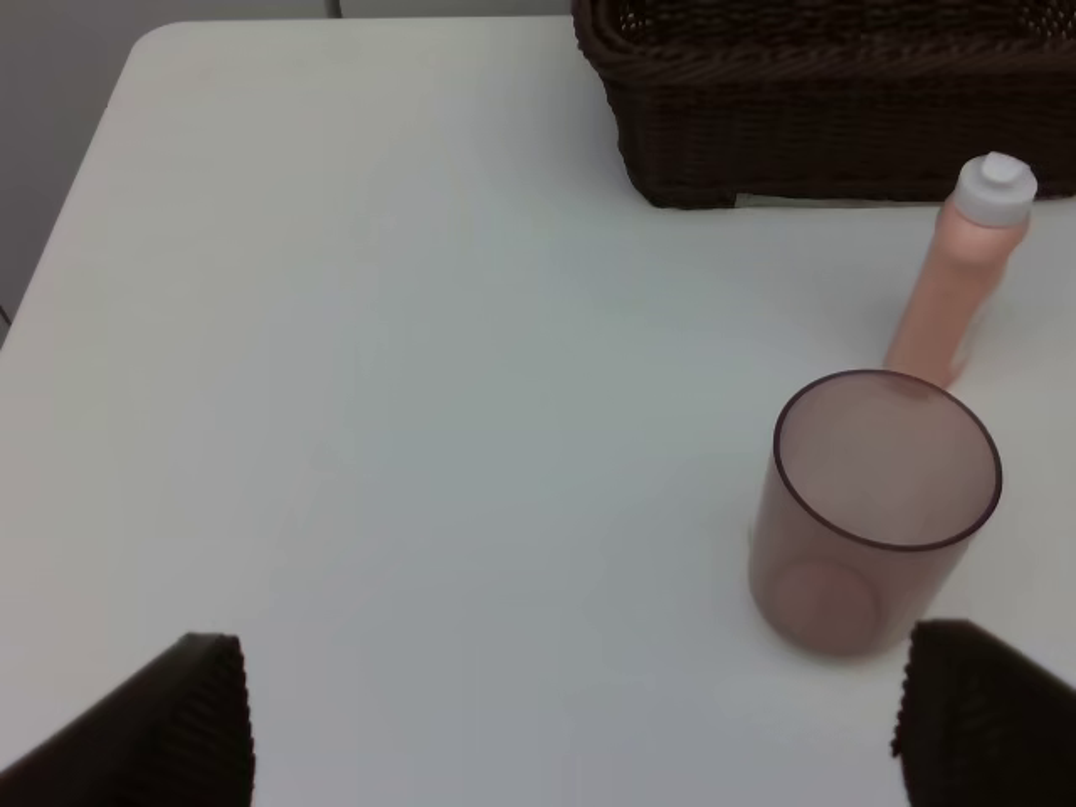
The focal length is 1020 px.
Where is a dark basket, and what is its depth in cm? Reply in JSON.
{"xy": [841, 118], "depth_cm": 49.1}
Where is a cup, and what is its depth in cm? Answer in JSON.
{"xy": [878, 513], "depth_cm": 38.8}
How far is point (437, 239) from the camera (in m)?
0.541
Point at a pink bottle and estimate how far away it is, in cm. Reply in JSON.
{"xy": [962, 278], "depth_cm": 40.8}
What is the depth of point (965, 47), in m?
0.454
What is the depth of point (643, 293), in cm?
51.0
